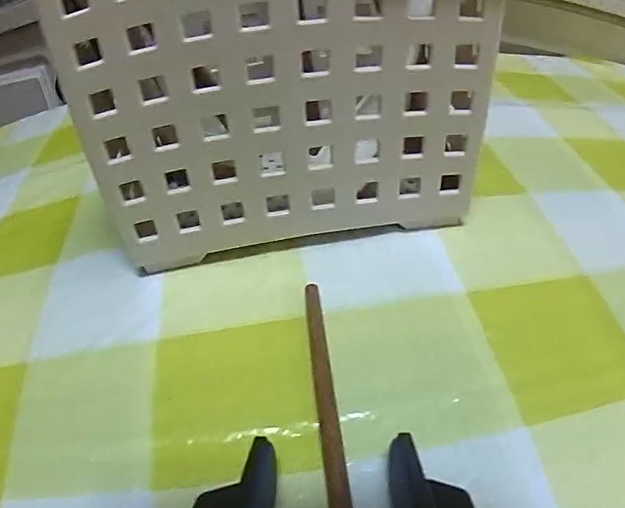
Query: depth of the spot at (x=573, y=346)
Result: 14.8 centimetres
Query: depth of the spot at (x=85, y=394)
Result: 14.7 centimetres
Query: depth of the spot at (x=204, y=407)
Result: 14.1 centimetres
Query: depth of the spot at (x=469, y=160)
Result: 17.6 centimetres
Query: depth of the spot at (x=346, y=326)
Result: 16.1 centimetres
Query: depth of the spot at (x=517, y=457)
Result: 12.0 centimetres
